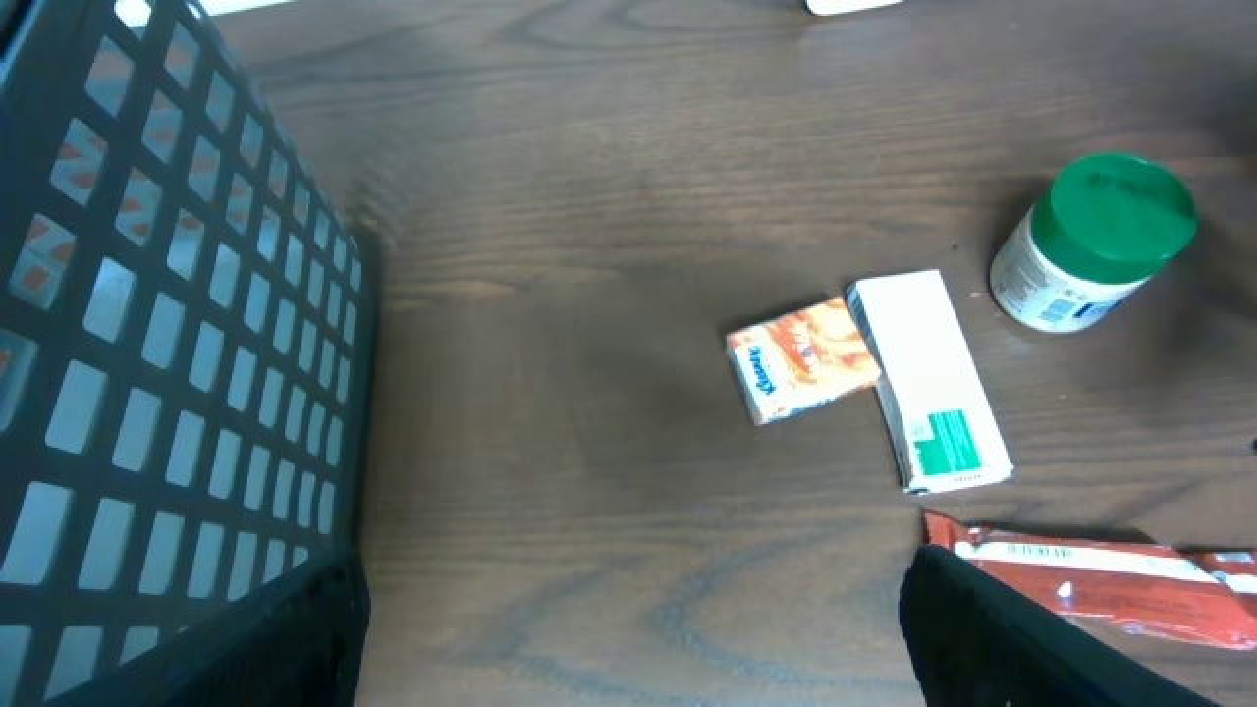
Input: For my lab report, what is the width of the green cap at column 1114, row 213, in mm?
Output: approximately 69 millimeters
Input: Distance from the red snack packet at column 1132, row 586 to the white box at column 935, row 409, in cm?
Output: approximately 12.6 centimeters
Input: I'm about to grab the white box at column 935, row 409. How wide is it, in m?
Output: approximately 0.053 meters
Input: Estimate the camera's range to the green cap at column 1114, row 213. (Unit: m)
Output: approximately 0.314 meters
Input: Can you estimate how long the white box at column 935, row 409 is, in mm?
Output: approximately 124 millimeters
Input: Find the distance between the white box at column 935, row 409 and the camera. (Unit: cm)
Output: approximately 34.5 centimeters
